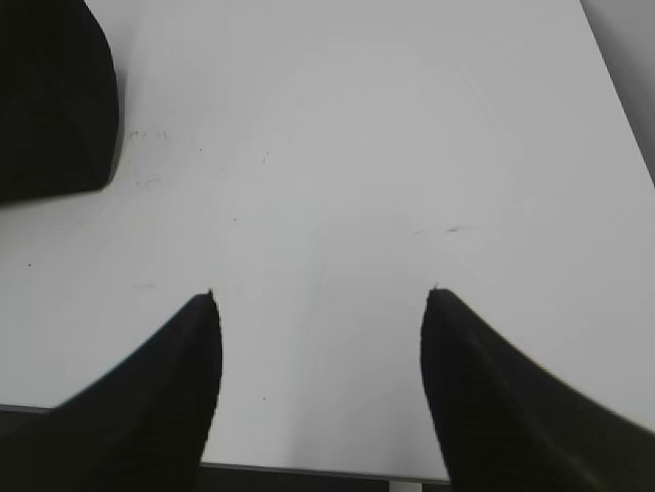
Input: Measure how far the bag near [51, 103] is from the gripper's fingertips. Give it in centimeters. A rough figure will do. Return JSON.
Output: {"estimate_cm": 32}
